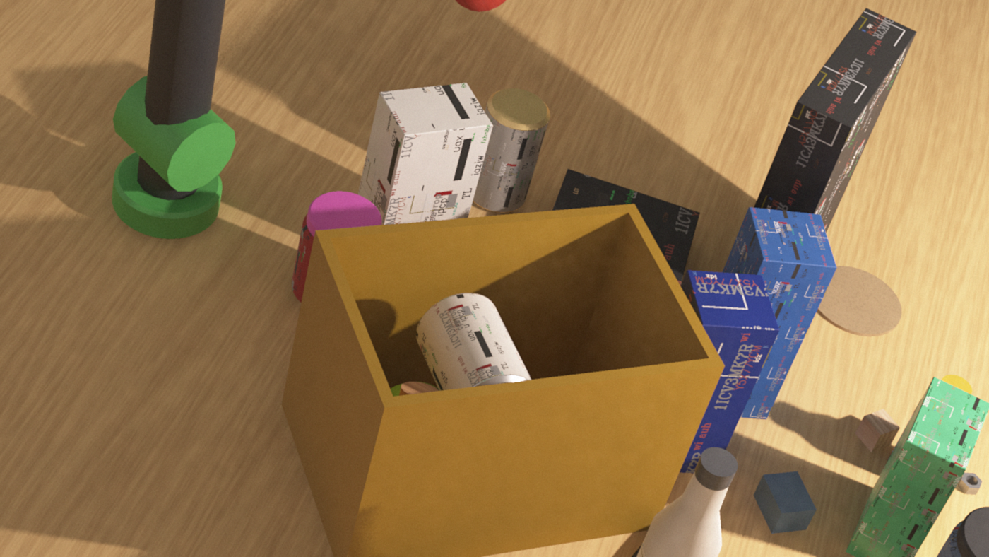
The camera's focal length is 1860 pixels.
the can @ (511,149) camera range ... 1.90 m
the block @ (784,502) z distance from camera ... 1.71 m
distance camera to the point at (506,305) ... 1.70 m
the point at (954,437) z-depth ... 1.63 m
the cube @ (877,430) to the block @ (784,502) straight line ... 0.16 m
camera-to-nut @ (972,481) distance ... 1.82 m
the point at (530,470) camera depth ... 1.56 m
